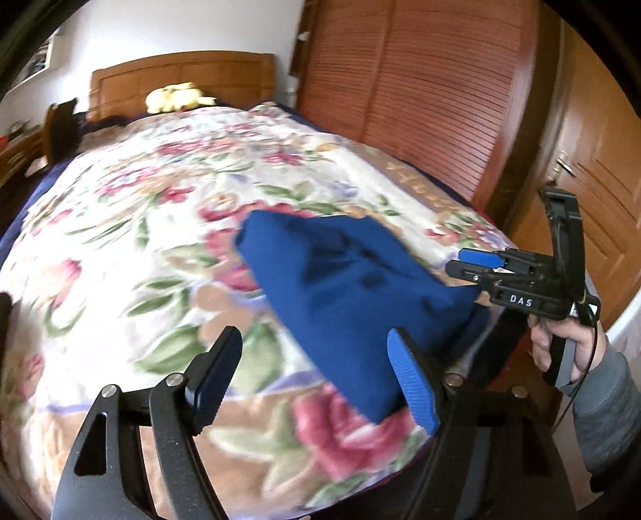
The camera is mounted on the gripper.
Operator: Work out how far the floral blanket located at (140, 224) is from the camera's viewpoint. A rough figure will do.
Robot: Roughly 39 cm.
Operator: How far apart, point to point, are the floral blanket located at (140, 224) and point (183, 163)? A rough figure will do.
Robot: Just about 35 cm.
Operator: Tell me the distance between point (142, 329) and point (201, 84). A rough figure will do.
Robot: I'd say 177 cm.
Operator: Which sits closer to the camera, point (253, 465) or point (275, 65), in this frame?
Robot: That's point (253, 465).
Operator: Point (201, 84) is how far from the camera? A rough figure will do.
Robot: I'd say 123 cm.
